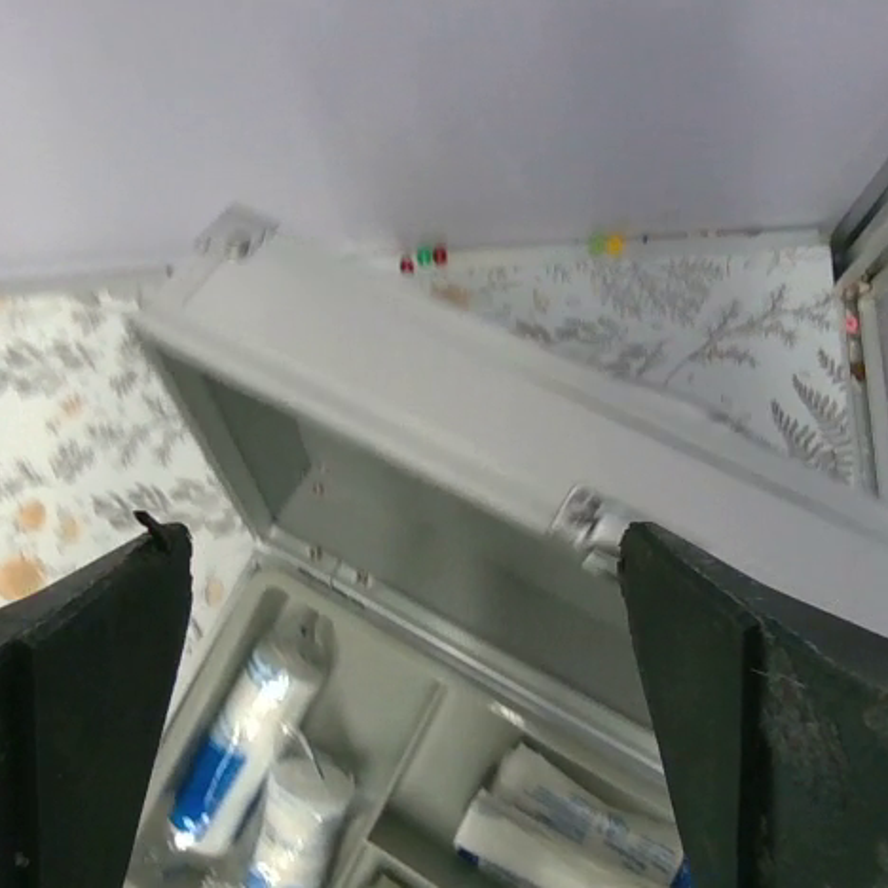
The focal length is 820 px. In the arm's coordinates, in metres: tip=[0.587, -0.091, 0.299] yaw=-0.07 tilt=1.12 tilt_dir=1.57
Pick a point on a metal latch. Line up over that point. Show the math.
Metal latch: at (594, 518)
Going straight down, the gripper lands at: (479, 594)
Gap right in the picture: about 0.036 m
Gap up in the picture: about 0.007 m
Picture right, in the arm's axes = (cos(yaw), sin(yaw)) = (cos(-0.07), sin(-0.07)) = (0.998, -0.070)
Picture up, in the arm's axes = (-sin(yaw), cos(yaw)) = (0.070, 0.998)
Move = gap right * picture right + gap up * picture up = 0.036 * (0.998, -0.070) + 0.007 * (0.070, 0.998) = (0.036, 0.004) m
Goal = tip + move = (0.587, -0.091) + (0.036, 0.004) = (0.623, -0.087) m
Length of the move = sqrt(0.036^2 + 0.004^2) = 0.036 m
Lined up to begin with (within 0.02 m)? 0.036 >= 0.02, so no
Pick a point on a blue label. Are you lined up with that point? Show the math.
Blue label: at (215, 769)
Going straight down, the gripper lands at: (479, 594)
Gap right in the picture: about -0.107 m
Gap up in the picture: about -0.066 m
Picture right, in the arm's axes = (cos(yaw), sin(yaw)) = (cos(-0.07), sin(-0.07)) = (0.998, -0.070)
Picture up, in the arm's axes = (-sin(yaw), cos(yaw)) = (0.070, 0.998)
Move = gap right * picture right + gap up * picture up = -0.107 * (0.998, -0.070) + (-0.066) * (0.070, 0.998) = (-0.111, -0.058) m
Goal = tip + move = (0.587, -0.091) + (-0.111, -0.058) = (0.476, -0.149) m
Length of the move = sqrt((-0.111)^2 + (-0.058)^2) = 0.125 m
Lined up (within 0.02 m)? 0.125 >= 0.02, so no
